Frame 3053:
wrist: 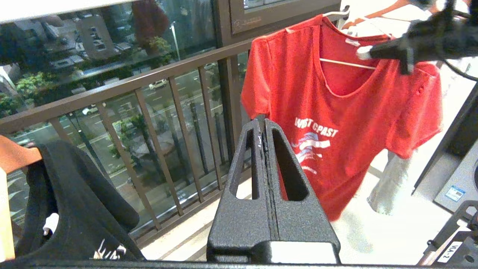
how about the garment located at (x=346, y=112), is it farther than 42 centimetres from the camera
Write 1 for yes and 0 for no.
1
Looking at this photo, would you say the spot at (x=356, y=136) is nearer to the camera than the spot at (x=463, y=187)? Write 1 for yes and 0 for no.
1
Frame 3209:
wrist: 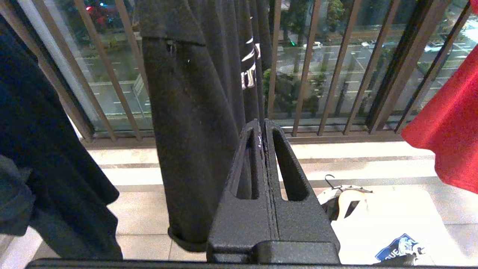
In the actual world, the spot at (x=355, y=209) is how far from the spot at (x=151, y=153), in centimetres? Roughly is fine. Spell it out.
one hundred five centimetres
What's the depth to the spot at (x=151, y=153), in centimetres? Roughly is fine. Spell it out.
one hundred thirty-six centimetres
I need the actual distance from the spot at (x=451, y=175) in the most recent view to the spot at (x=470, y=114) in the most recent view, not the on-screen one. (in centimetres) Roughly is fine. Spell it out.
seventeen centimetres
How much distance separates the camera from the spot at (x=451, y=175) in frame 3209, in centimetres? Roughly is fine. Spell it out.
sixty-three centimetres
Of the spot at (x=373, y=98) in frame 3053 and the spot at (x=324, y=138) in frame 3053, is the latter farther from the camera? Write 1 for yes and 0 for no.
1
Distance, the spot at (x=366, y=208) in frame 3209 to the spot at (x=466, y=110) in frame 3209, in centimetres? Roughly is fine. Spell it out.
forty-eight centimetres
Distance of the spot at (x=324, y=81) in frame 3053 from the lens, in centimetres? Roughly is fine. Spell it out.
sixty-two centimetres
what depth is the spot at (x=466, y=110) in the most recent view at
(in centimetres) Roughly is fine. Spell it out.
fifty-eight centimetres
